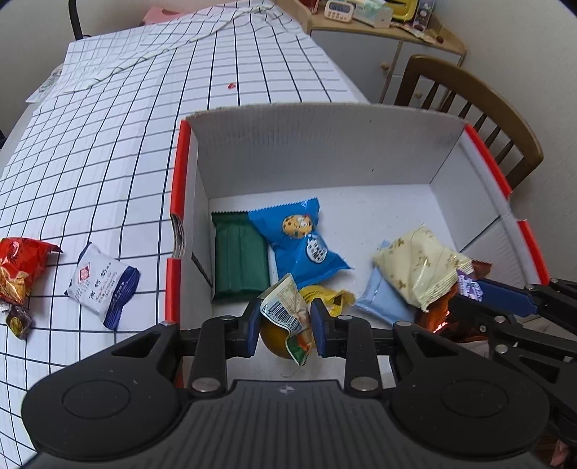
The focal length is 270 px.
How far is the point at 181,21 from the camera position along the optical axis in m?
0.513

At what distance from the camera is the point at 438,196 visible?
29.2 cm

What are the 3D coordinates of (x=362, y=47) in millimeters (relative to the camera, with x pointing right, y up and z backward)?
(212, 537, -586)

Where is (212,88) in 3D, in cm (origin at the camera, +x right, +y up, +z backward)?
(-12.2, 25.3, -38.5)

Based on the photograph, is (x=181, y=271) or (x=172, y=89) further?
(x=172, y=89)

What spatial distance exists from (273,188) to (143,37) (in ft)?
2.153

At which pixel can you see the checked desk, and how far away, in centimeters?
(144, 162), 30.2 centimeters

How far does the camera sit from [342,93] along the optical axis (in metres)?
0.392

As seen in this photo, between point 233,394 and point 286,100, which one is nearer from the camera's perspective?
point 233,394

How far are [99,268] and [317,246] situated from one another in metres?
0.208

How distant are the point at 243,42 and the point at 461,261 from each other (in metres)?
0.607

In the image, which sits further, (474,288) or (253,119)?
(253,119)

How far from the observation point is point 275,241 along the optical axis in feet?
0.768

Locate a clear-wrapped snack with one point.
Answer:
[289,318]

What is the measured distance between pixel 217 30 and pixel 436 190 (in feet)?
2.068

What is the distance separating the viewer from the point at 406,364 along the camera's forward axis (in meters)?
0.069

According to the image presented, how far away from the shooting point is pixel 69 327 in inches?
7.89

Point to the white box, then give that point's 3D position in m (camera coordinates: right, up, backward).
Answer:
(325, 144), at (0.036, 0.089, -0.237)

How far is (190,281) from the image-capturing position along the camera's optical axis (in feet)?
0.511

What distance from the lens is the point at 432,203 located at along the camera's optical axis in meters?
0.294
